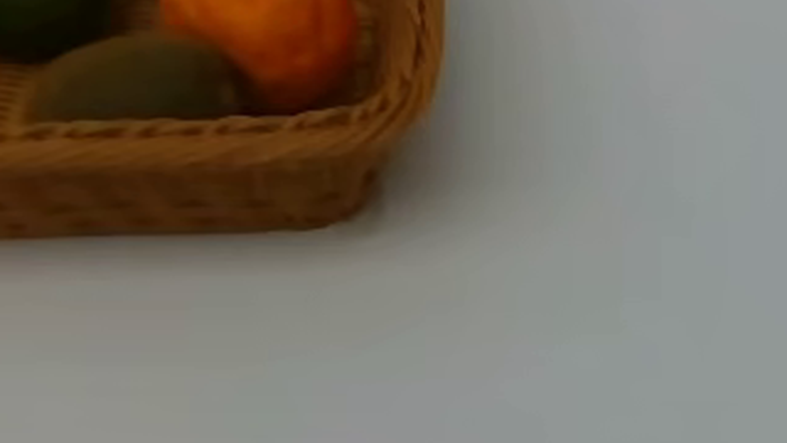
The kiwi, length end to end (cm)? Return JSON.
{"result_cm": 7.1}

